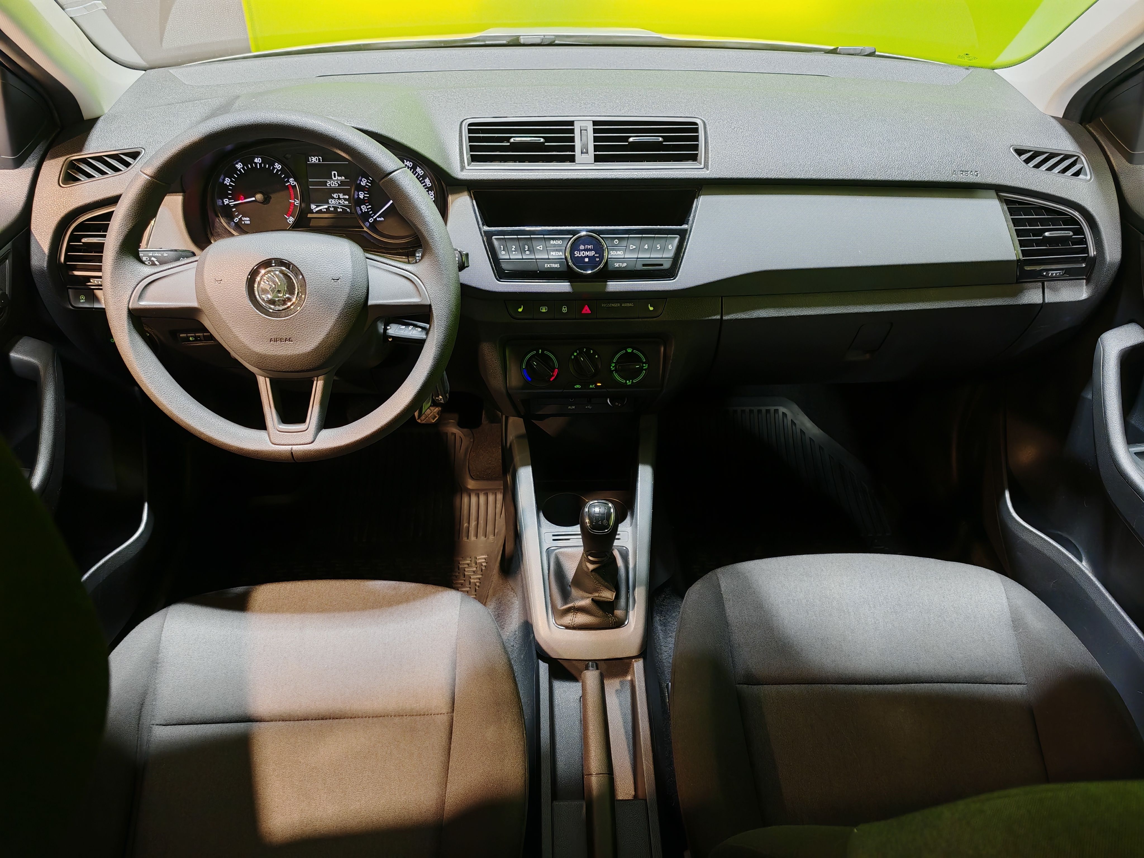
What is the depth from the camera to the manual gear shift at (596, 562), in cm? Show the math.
Edge pixels: (590, 500), (594, 629)
Physical span across the line of sight ≈ 15.1 cm
Apparent span = √((594 - 590)² + (629 - 500)²) = 129 px
Focal length ≈ 890 px
Distance from the camera = focal length × physical span / apparent span = 890 × 15.1 / 129 = 104.2 cm
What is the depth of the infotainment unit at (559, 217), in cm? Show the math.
Edge pixels: (483, 233), (687, 233)
Physical span across the line of sight ≈ 24.4 cm
Apparent span = 687 - 483 = 204 px
Distance from the camera = focal length × physical span / apparent span = 890 × 24.4 / 204 = 106.5 cm
